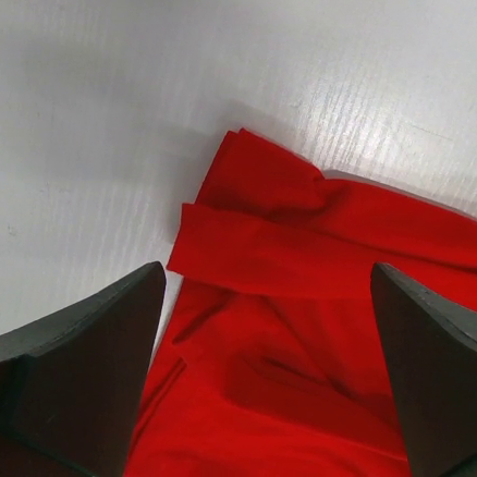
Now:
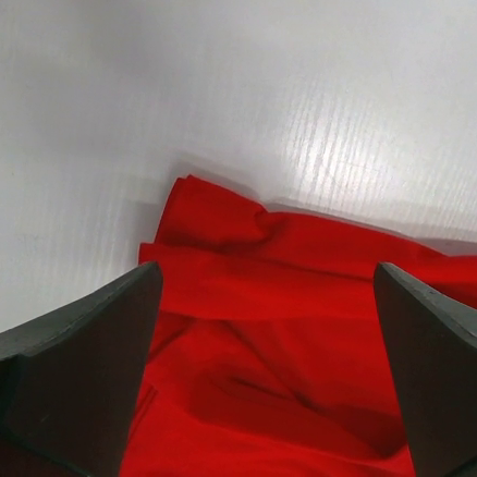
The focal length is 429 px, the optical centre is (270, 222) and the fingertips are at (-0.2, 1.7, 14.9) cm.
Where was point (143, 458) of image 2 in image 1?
[165, 436]
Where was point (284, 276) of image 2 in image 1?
[338, 251]
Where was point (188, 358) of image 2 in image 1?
[225, 336]
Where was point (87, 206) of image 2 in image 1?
[122, 157]
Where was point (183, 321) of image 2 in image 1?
[222, 296]
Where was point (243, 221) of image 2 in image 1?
[298, 186]
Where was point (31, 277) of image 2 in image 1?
[53, 234]
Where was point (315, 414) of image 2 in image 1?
[350, 402]
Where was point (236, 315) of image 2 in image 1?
[281, 291]
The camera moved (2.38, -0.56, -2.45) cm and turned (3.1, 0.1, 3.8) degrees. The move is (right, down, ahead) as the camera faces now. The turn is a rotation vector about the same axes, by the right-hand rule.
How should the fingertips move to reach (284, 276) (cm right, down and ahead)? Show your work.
In image 1: (338, 251)
Lens distortion: small
With the camera's turn undone = (338, 251) rotated by (-3.1, -0.1, -3.8) degrees = (340, 270)
Disparity in x = 340 − 284 = 56 px
Pixels from centre = 340 − 270 = 70 px
Depth = (focal length × move right − pixels from centre × move ahead) ÷ disparity = (429 × 2.38 − 70 × (-2.45)) ÷ 56 = (1021.02 − (-171.5)) ÷ 56 = 1192.52 ÷ 56 = 21.3 cm
Right of the camera = (x − centre x) × depth ÷ focal length = (284 − 270) × 21.3 ÷ 429 = 0.7 cm
Down from the camera = (y − centre y) × depth ÷ focal length = (276 − 222) × 21.3 ÷ 429 = 2.7 cm
From the fingertips = (right, down, depth) − fingertips = (0.7, 2.7, 21.3) − (-0.2, 1.7, 14.9) = (0.9, 1.0, 6.4) cm
Is that point where the fingertips would close? no
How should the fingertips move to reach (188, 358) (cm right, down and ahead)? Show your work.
In image 1: (225, 336)
Lens distortion: small
With the camera's turn undone = (225, 336) rotated by (-3.1, -0.1, -3.8) degrees = (232, 364)
Disparity in x = 232 − 188 = 44 px
Pixels from centre = 232 − 270 = -38 px
Depth = (focal length × move right − pixels from centre × move ahead) ÷ disparity = (429 × 2.38 − (-38) × (-2.45)) ÷ 44 = (1021.02 − 93.1) ÷ 44 = 927.92 ÷ 44 = 21.1 cm
Right of the camera = (x − centre x) × depth ÷ focal length = (188 − 270) × 21.1 ÷ 429 = -4.0 cm
Down from the camera = (y − centre y) × depth ÷ focal length = (358 − 222) × 21.1 ÷ 429 = 6.7 cm
From the fingertips = (right, down, depth) − fingertips = (-4.0, 6.7, 21.1) − (-0.2, 1.7, 14.9) = (-3.8, 5.0, 6.2) cm
Is that point where the fingertips would close? no
